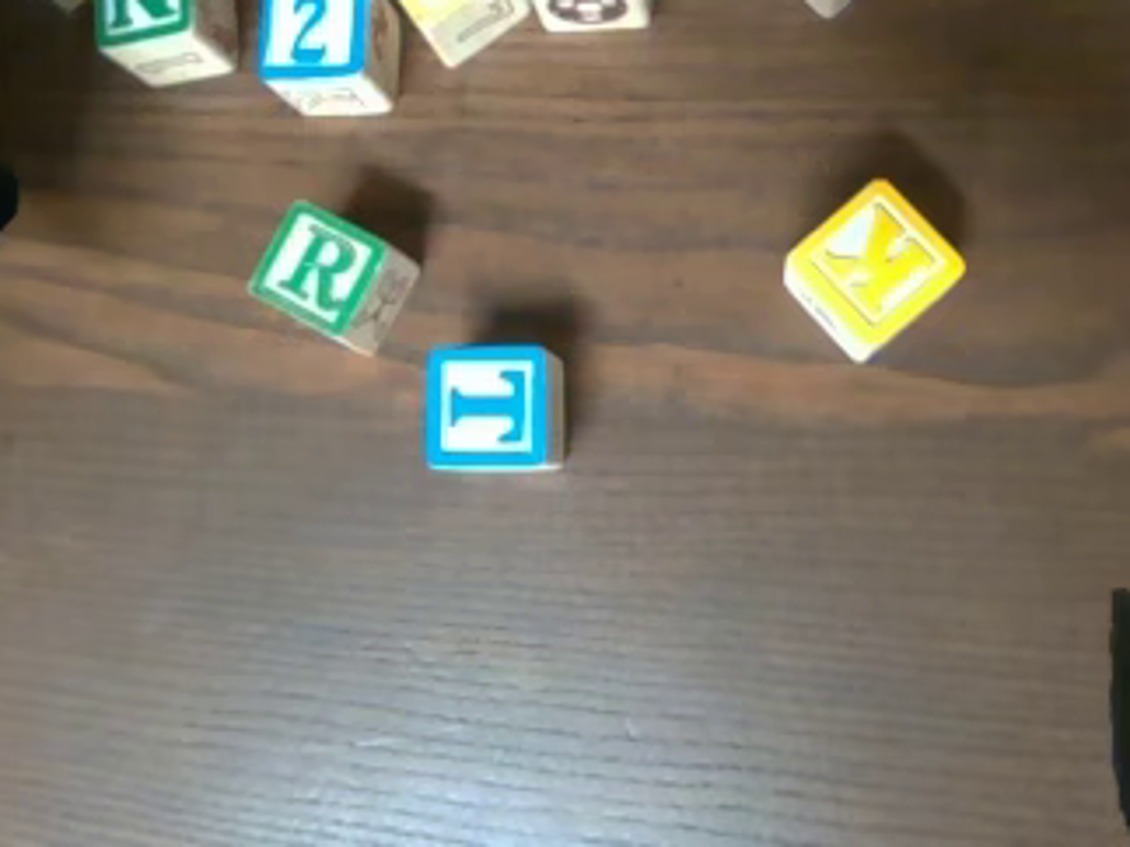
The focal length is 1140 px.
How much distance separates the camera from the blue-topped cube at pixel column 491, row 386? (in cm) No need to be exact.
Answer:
About 28 centimeters.
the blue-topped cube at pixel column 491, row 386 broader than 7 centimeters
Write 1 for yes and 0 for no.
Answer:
0
